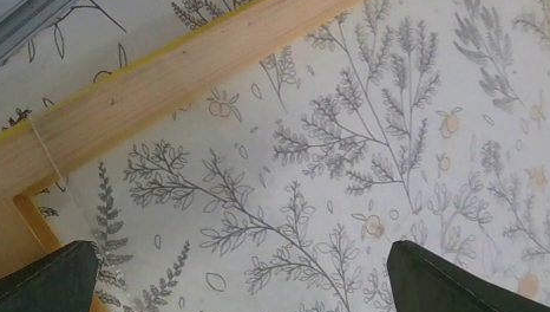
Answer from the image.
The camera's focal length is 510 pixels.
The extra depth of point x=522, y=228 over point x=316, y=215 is nine centimetres.
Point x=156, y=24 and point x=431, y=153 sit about fifteen centimetres from each other.
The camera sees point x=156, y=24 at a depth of seventeen centimetres.
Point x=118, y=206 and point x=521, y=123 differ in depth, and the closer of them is point x=118, y=206.
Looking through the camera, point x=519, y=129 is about twenty-nine centimetres away.
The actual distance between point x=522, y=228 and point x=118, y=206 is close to twenty-four centimetres.
